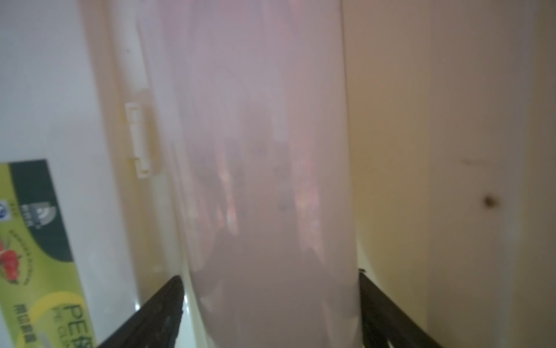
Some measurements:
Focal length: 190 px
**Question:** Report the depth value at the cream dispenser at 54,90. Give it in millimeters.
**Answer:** 73 mm

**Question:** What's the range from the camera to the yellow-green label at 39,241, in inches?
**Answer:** 3.2 in

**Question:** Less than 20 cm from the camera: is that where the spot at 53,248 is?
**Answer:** yes

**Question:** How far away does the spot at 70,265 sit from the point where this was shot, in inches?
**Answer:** 3.3 in

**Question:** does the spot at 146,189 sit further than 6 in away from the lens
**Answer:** no

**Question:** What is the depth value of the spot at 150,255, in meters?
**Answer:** 0.088 m

